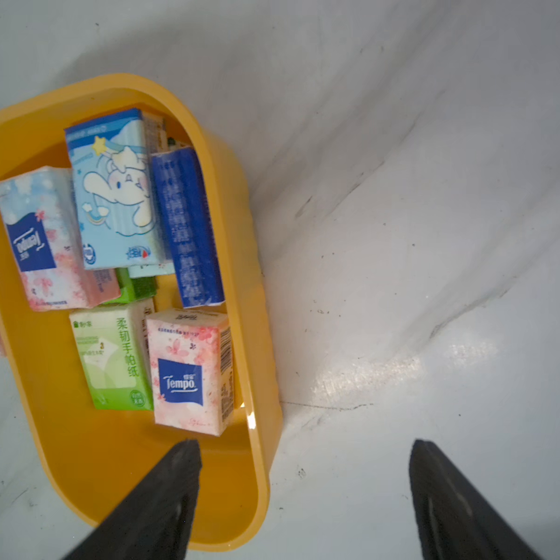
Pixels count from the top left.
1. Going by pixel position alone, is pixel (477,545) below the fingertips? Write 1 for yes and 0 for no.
1.
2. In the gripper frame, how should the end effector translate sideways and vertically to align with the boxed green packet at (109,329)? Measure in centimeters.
Aligning the claw with the boxed green packet at (109,329) in the gripper's own frame takes 13.5 cm to the left and 3.6 cm down.
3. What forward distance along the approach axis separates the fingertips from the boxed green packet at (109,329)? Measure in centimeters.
The boxed green packet at (109,329) is 11.4 cm ahead.
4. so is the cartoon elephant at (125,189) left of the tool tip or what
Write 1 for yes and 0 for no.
1
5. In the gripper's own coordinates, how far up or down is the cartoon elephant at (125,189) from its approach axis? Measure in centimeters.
For the arm to point straight at the cartoon elephant at (125,189), its up/down shift in the gripper's own frame is 5.5 cm up.
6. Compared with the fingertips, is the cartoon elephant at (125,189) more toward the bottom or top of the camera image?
The cartoon elephant at (125,189) is nearer the top of the camera image than the fingertips.
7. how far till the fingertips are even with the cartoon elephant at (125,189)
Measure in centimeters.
9.6 cm forward.
